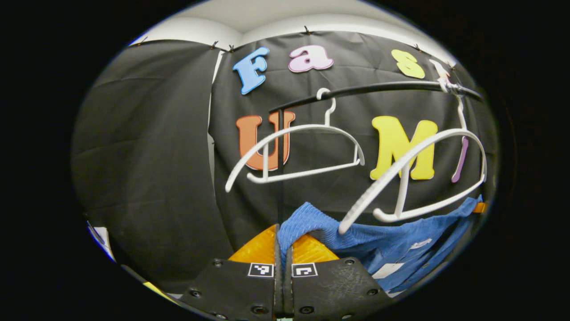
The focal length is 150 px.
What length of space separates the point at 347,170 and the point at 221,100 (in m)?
0.722

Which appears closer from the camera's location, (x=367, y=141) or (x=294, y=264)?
(x=294, y=264)

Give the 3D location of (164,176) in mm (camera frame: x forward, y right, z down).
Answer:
(453, -525, 70)

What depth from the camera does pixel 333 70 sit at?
0.467 m

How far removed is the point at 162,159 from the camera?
0.449 meters

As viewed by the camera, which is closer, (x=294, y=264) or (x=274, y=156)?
(x=294, y=264)

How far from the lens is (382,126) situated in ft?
1.429

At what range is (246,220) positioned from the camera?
695mm

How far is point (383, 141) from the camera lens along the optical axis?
1.447 ft

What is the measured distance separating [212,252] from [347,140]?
0.944 meters

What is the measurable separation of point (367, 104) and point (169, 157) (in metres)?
0.869

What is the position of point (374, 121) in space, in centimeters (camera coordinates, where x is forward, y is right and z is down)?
(44.8, 34.1, -17.7)

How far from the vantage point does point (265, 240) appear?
0.105 m

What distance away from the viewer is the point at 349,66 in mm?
438

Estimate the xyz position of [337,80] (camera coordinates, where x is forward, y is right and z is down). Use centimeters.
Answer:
(47.3, 21.8, -38.9)

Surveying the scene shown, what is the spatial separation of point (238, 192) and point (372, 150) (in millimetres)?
654

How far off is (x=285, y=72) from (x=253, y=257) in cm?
70.8

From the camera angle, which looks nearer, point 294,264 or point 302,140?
point 294,264

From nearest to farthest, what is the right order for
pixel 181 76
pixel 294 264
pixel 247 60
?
pixel 294 264 < pixel 181 76 < pixel 247 60

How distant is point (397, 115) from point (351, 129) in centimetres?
22.4

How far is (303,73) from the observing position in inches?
20.04

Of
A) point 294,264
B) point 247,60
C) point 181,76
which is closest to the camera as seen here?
point 294,264

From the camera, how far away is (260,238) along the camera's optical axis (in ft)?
0.350
